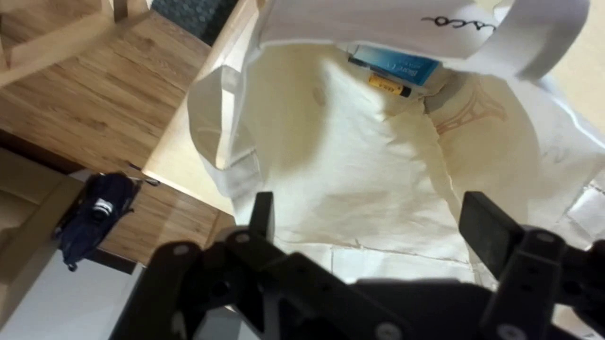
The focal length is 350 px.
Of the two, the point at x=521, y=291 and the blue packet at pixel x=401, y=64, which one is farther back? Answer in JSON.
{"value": "blue packet at pixel x=401, y=64"}
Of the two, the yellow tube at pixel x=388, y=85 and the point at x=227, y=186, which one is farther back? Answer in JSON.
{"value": "yellow tube at pixel x=388, y=85"}
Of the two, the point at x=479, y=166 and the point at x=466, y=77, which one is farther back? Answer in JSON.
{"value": "point at x=466, y=77"}
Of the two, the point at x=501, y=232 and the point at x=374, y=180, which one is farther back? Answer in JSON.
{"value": "point at x=374, y=180"}
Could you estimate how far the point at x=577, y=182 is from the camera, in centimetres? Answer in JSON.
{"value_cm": 25.3}
